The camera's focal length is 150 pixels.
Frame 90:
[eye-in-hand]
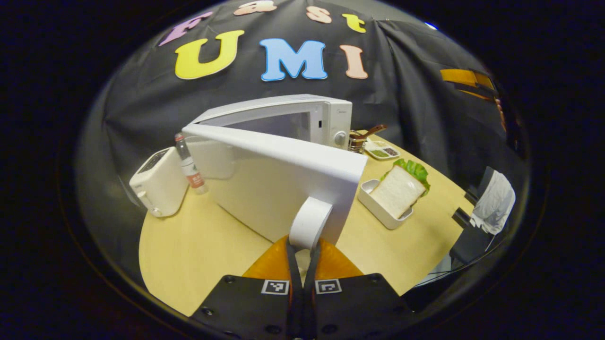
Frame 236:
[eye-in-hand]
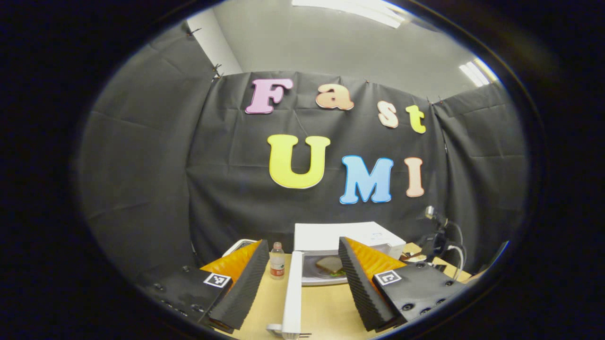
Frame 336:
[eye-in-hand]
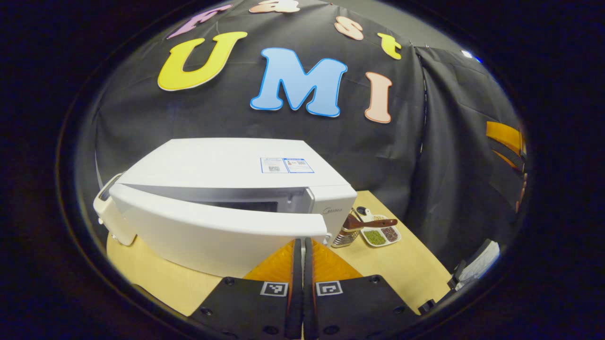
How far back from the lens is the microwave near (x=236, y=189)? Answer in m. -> Around 0.190 meters
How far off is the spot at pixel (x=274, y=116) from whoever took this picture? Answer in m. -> Around 0.517 meters
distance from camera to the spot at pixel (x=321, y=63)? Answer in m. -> Around 0.435 meters
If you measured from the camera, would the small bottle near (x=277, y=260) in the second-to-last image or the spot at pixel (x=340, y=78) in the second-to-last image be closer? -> The small bottle near (x=277, y=260) in the second-to-last image
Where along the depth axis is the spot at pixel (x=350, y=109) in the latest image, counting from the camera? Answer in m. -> Around 0.574 meters
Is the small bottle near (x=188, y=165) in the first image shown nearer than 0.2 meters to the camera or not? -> Nope
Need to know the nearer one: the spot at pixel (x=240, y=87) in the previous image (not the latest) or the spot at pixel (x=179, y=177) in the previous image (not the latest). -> The spot at pixel (x=179, y=177) in the previous image (not the latest)
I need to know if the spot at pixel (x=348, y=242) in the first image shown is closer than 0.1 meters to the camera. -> Nope
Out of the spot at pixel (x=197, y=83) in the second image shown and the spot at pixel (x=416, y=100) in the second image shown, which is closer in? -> The spot at pixel (x=197, y=83) in the second image shown
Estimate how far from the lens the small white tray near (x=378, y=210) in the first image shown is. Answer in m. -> Around 0.332 meters
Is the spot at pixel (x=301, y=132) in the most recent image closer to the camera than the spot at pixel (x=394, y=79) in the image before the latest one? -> Yep
